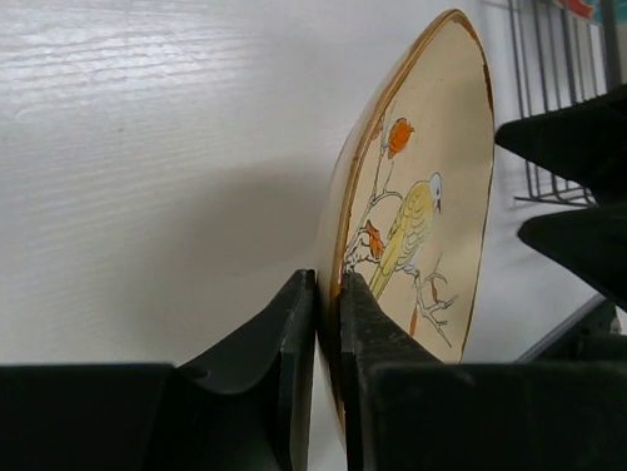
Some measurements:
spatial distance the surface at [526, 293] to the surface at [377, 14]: 29.1 cm
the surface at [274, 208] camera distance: 29.0 cm
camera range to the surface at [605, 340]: 48.3 cm
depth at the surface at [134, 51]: 24.4 cm
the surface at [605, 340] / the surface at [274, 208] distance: 39.6 cm
